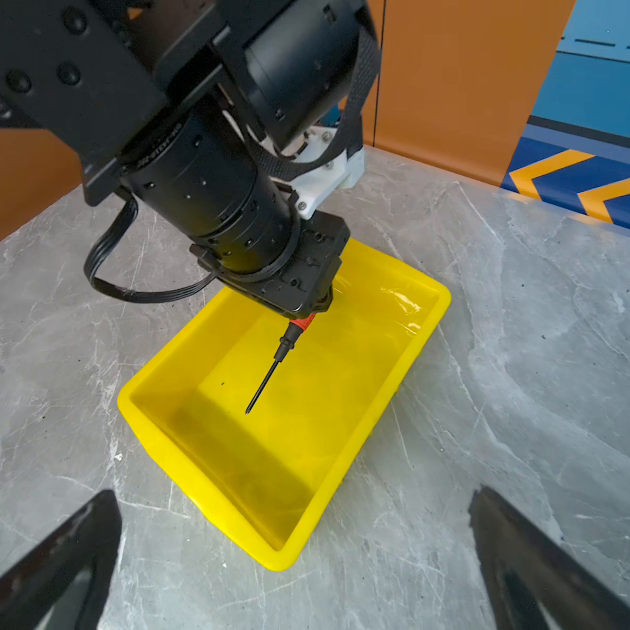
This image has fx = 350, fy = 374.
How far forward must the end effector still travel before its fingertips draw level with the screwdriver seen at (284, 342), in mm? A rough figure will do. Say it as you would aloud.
One hundred sixty-eight millimetres.

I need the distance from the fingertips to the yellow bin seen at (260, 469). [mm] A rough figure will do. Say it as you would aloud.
Two hundred thirty-seven millimetres.

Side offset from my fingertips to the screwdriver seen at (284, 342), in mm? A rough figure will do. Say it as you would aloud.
Left: six millimetres.

